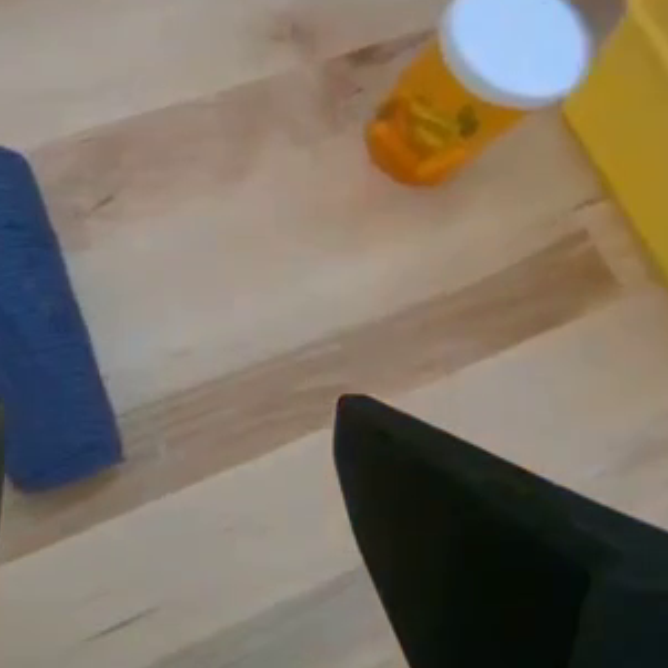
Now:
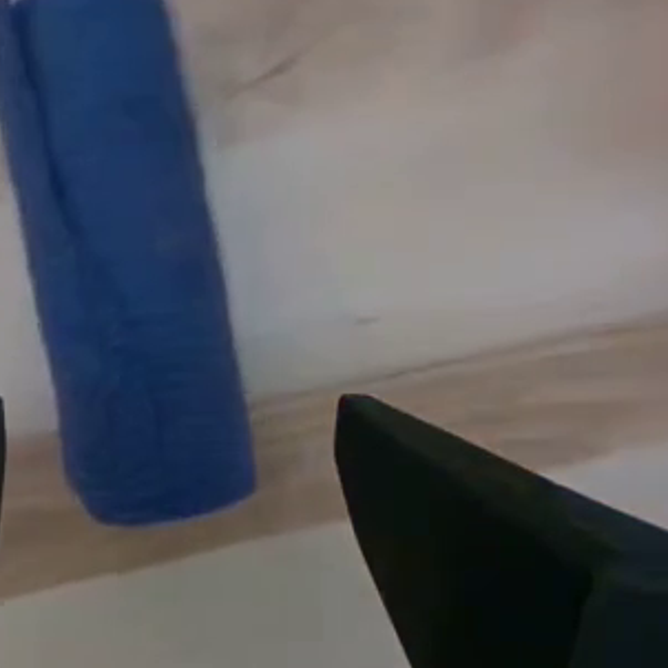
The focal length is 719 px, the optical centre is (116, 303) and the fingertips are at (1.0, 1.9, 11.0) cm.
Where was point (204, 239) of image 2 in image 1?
[71, 303]
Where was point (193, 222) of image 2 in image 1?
[63, 292]
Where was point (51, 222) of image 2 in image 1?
out of view
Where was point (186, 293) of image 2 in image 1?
[64, 334]
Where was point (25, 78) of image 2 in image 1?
out of view
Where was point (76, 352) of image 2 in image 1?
out of view
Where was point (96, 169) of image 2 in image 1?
out of view
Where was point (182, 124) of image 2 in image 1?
[49, 236]
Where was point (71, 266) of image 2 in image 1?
out of view
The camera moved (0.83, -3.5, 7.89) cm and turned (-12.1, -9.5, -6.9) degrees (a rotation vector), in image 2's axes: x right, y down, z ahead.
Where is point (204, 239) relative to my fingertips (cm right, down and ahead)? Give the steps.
In image 1: (71, 303)
Lens distortion: small
With the camera's turn undone = (71, 303) rotated by (12.1, 9.5, 6.9) degrees = (201, 150)
Parallax in y = 150 - 239 = -89 px
Pixels from centre = 150 - 303 = -153 px
Depth = (focal length × move down - pixels from centre × move ahead) / parallax = (719 × (-3.5) - (-153) × 7.89) / (-89) = (-2516.5 - (-1207.17)) / (-89) = -1309.33 / (-89) = 14.7 cm
Right of the camera = (x - centre x) × depth / focal length = (204 - 116) × 14.7 / 719 = 1.8 cm
Down from the camera = (y - centre y) × depth / focal length = (239 - 303) × 14.7 / 719 = -1.3 cm
From the fingertips = (right, down, depth) - fingertips = (1.8, -1.3, 14.7) - (1.0, 1.9, 11.0) = (0.8, -3.2, 3.7) cm
Between the fingers? no
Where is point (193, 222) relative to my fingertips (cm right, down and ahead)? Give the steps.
In image 1: (63, 292)
Lens distortion: small
With the camera's turn undone = (63, 292) rotated by (12.1, 9.5, 6.9) degrees = (194, 138)
Parallax in y = 138 - 222 = -84 px
Pixels from centre = 138 - 303 = -165 px
Depth = (focal length × move down - pixels from centre × move ahead) / parallax = (719 × (-3.5) - (-165) × 7.89) / (-84) = (-2516.5 - (-1301.85)) / (-84) = -1214.65 / (-84) = 14.5 cm
Right of the camera = (x - centre x) × depth / focal length = (193 - 116) × 14.5 / 719 = 1.6 cm
Down from the camera = (y - centre y) × depth / focal length = (222 - 303) × 14.5 / 719 = -1.6 cm
From the fingertips = (right, down, depth) - fingertips = (1.6, -1.6, 14.5) - (1.0, 1.9, 11.0) = (0.6, -3.5, 3.5) cm
Between the fingers? no
